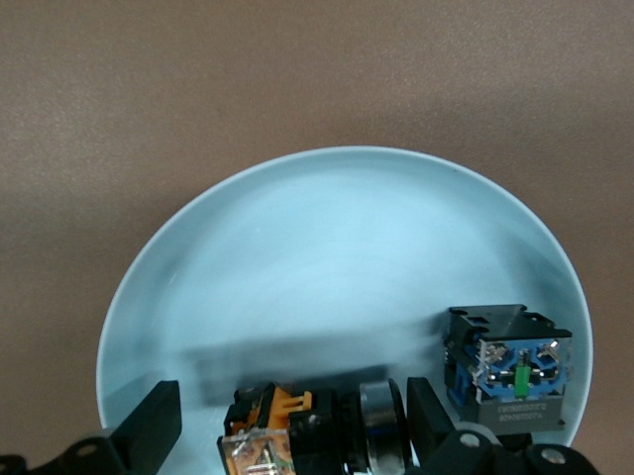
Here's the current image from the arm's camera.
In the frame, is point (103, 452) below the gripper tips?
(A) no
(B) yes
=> B
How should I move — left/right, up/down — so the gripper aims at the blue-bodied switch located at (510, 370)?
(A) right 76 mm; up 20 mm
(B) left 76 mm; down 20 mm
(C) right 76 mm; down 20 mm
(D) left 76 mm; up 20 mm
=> A
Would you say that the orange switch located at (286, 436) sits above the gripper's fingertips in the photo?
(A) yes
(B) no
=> B
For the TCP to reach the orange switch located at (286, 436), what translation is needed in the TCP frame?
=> left 1 mm; down 2 mm; back 33 mm
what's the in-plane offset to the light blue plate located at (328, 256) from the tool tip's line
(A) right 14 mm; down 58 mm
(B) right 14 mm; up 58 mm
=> B
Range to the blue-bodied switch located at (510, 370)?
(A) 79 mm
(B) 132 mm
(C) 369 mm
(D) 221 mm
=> B
